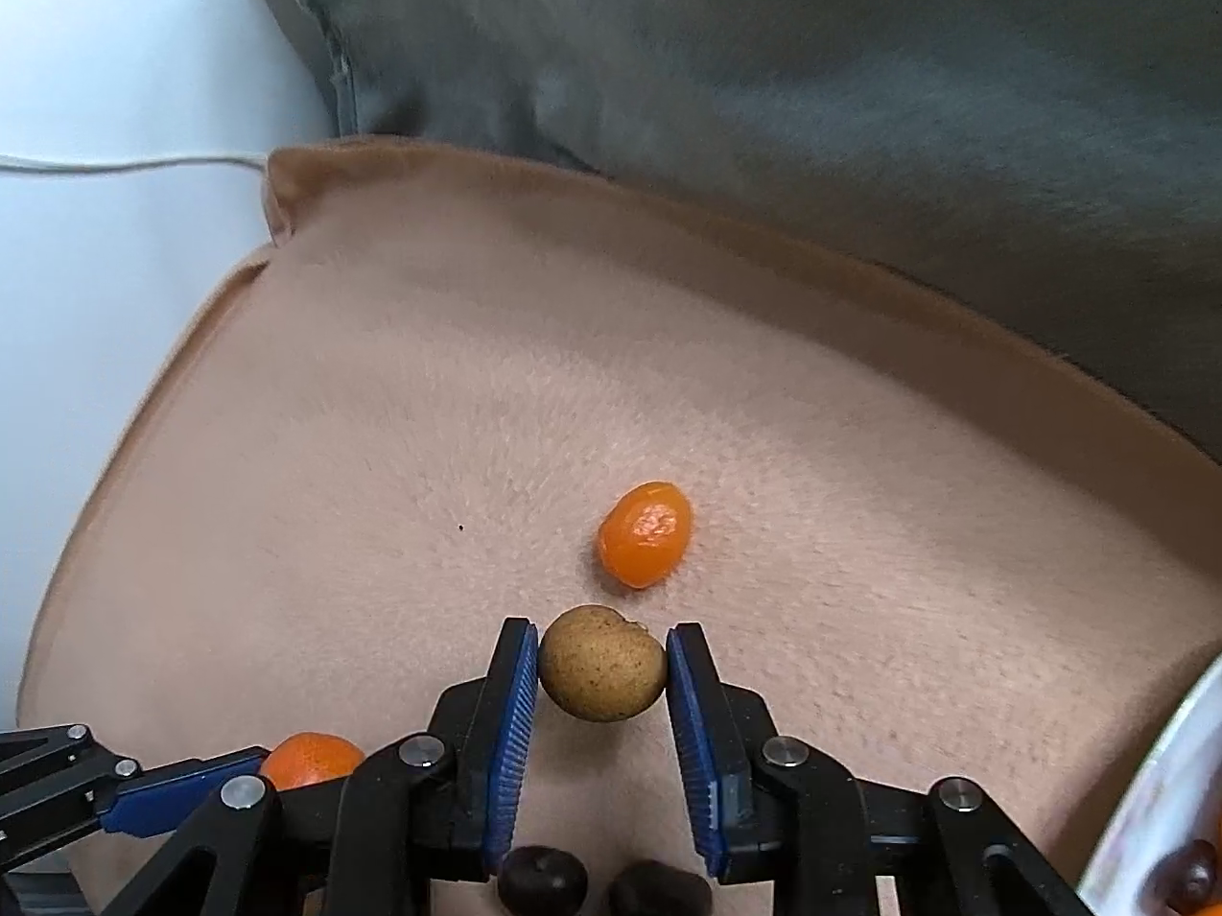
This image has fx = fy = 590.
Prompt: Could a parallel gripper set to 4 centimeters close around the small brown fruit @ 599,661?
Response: Yes

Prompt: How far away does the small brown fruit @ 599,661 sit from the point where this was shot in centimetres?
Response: 11.1 centimeters

